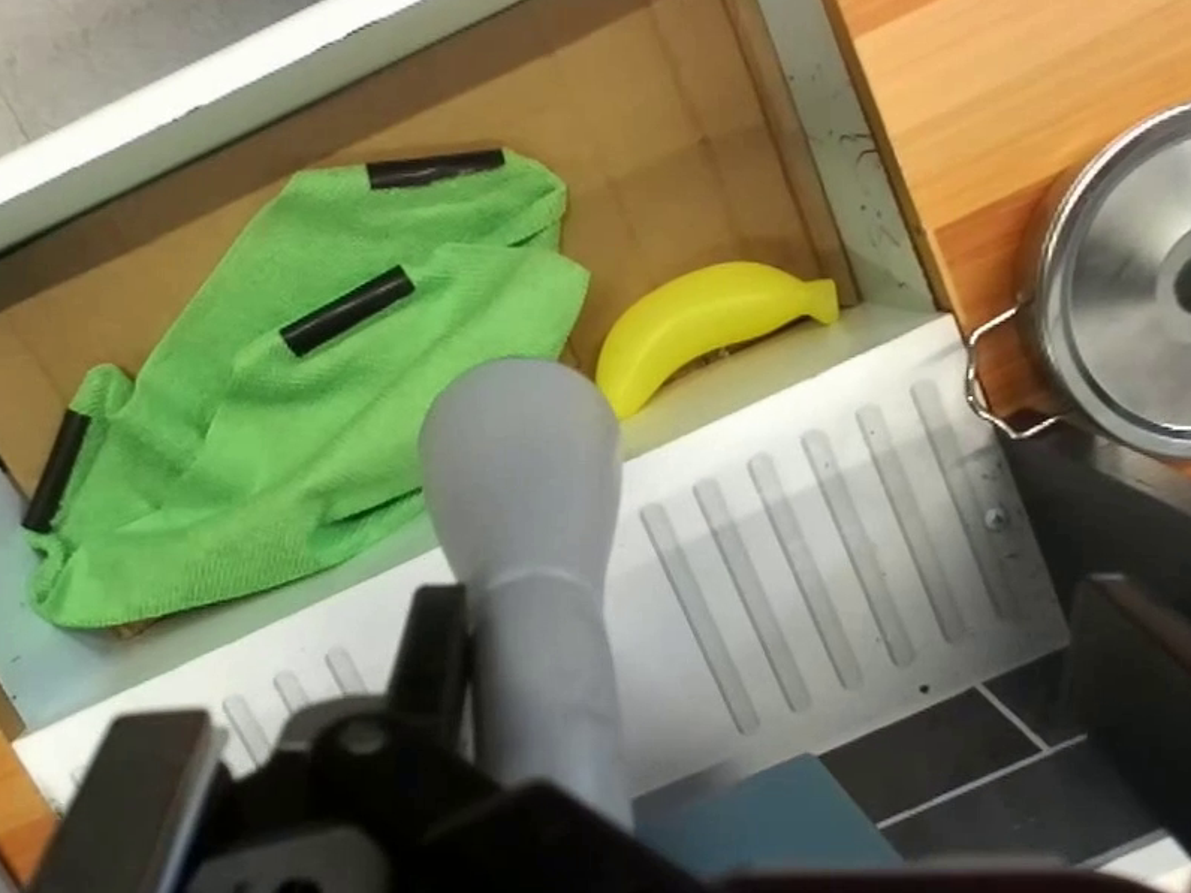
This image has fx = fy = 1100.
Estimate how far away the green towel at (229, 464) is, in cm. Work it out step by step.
Physical size ≈ 24.6 cm
Endpoints: (59, 627), (542, 166)
Size in pixels = √((542 − 59)² + (627 − 166)²) = 668 px
Distance from the camera = focal length × physical size ÷ size in pixels = 1100 × 24.6 ÷ 668 = 40.5 cm
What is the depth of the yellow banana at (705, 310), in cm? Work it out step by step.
Physical size ≈ 3.2 cm
Endpoints: (688, 273), (724, 352)
Size in pixels = √((724 − 688)² + (352 − 273)²) = 87 px
Distance from the camera = focal length × physical size ÷ size in pixels = 1100 × 3.2 ÷ 87 = 40.5 cm
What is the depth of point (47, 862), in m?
0.092
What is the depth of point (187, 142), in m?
0.364
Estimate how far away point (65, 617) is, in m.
0.407
